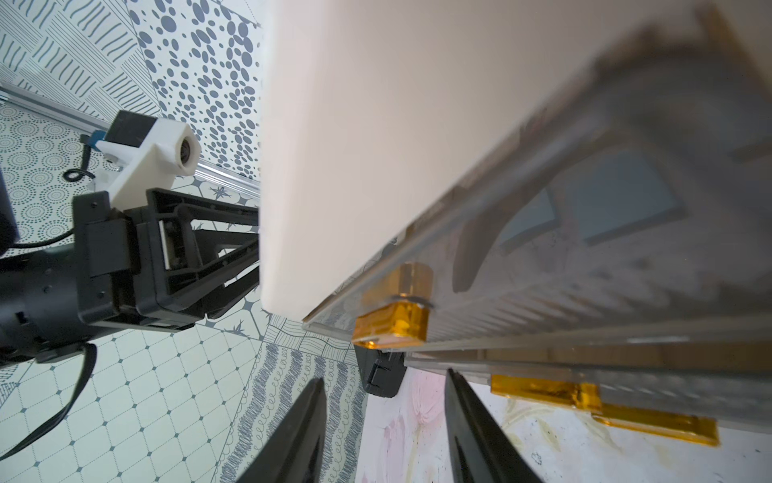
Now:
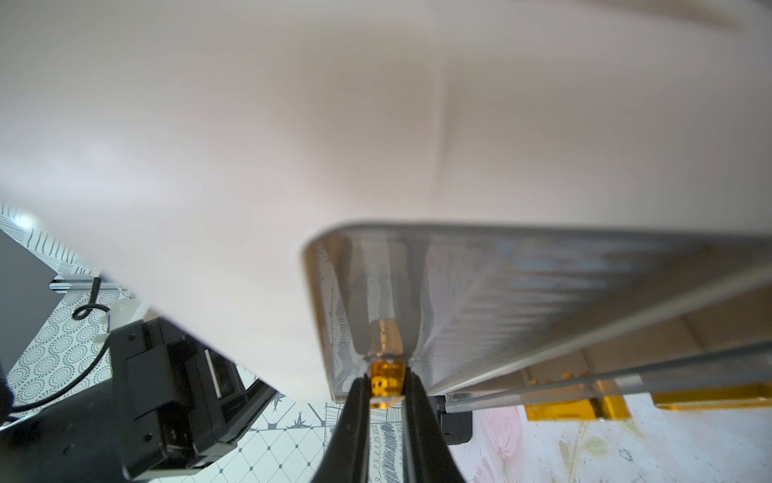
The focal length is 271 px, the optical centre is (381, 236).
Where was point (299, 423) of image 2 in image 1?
[238, 330]
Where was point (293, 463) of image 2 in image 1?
[222, 363]
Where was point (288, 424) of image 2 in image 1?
[227, 328]
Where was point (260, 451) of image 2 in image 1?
[191, 342]
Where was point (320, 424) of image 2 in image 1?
[258, 338]
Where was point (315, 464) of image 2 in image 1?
[243, 371]
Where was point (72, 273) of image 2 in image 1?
[14, 84]
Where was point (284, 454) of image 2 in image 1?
[216, 352]
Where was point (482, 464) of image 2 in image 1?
[398, 419]
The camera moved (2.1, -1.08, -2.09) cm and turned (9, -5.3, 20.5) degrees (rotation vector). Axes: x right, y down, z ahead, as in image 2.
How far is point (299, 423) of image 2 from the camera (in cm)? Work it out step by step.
Same point in image 1: (238, 330)
Lens distortion: small, but non-square pixels can throw off triangulation
Depth ≈ 58.7 cm
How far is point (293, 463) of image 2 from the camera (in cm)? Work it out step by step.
Same point in image 1: (222, 363)
Lens distortion: small, but non-square pixels can throw off triangulation
Depth ≈ 54.6 cm
